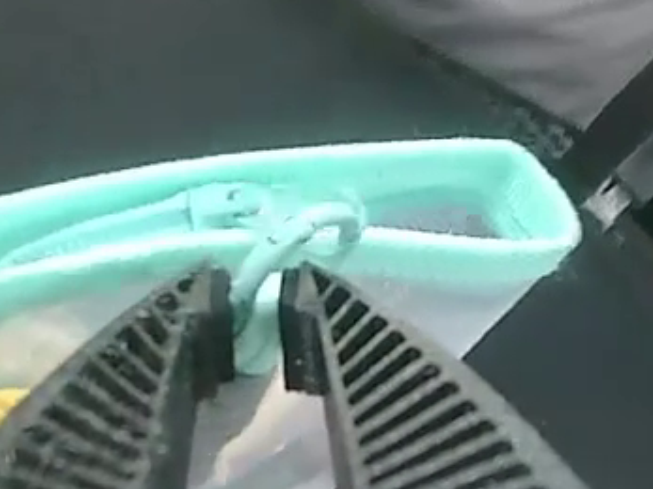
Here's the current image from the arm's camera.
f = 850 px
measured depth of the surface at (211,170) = 14.8 cm
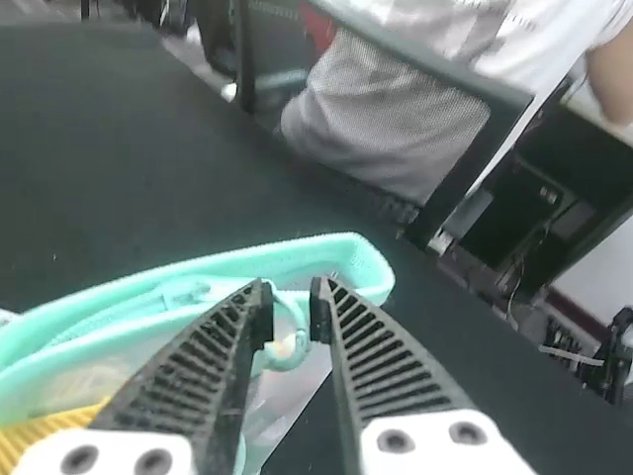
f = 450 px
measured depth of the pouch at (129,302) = 13.0 cm
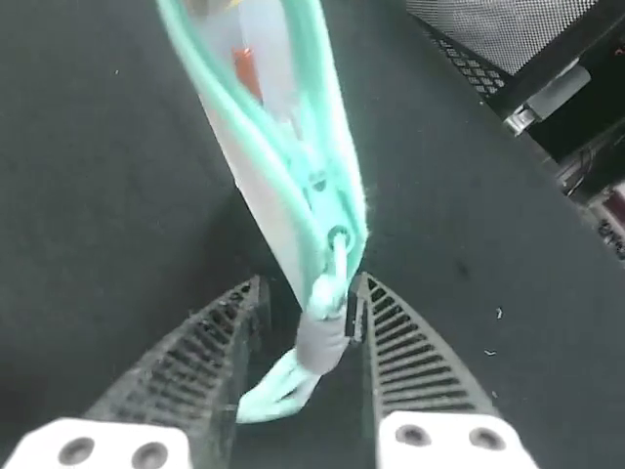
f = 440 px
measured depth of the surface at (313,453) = 27.1 cm
